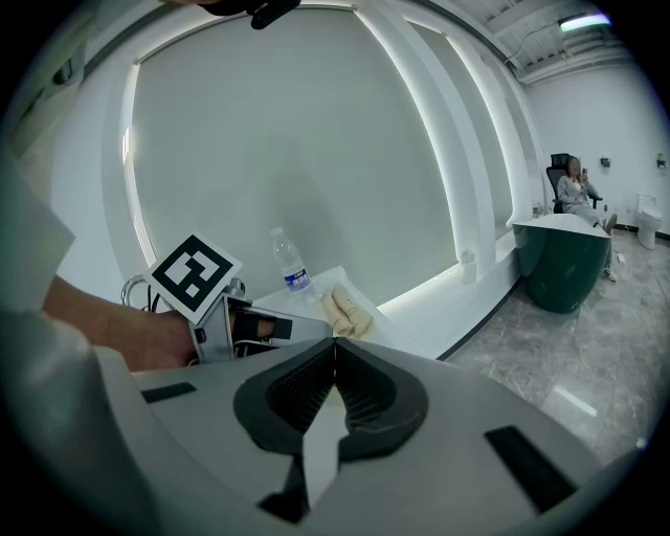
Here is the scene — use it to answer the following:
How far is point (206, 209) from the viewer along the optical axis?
0.509m

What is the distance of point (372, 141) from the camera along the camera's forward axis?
1.974ft

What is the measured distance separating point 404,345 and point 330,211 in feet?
1.829

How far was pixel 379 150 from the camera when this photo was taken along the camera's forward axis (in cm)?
61.8

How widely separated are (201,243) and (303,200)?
531mm

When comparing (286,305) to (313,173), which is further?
(313,173)

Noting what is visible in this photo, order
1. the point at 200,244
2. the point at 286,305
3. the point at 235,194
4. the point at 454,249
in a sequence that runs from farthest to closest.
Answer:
the point at 454,249, the point at 235,194, the point at 286,305, the point at 200,244

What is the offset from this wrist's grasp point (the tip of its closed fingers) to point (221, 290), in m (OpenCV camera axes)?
(-0.083, -0.032, 0.003)

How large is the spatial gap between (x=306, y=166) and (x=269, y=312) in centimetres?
61.0

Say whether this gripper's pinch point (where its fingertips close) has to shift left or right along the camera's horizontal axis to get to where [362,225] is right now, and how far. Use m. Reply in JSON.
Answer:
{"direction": "right", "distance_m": 0.125}

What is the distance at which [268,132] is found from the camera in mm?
499

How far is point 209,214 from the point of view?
0.516 metres

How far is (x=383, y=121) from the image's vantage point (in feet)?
1.935

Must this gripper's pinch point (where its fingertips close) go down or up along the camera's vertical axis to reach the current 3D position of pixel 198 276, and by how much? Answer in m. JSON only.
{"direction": "up", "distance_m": 0.043}

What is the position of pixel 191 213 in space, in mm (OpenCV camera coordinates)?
(-585, -207, 493)

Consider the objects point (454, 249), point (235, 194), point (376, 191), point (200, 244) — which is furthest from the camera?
point (454, 249)

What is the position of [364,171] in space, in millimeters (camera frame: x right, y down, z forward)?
(127, -403, 623)

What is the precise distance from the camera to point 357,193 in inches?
25.09

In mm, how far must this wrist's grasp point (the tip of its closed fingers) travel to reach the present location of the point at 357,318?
174

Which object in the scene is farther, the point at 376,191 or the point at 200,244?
the point at 376,191

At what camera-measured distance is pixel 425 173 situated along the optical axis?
693mm

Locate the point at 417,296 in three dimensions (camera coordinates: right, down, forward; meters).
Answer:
(0.432, 0.173, 0.776)

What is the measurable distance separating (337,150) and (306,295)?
0.594 meters

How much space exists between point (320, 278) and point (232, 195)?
0.479m

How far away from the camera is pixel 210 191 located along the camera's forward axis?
0.498 meters

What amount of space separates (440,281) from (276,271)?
0.863m

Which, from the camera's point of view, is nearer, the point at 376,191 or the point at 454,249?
the point at 376,191
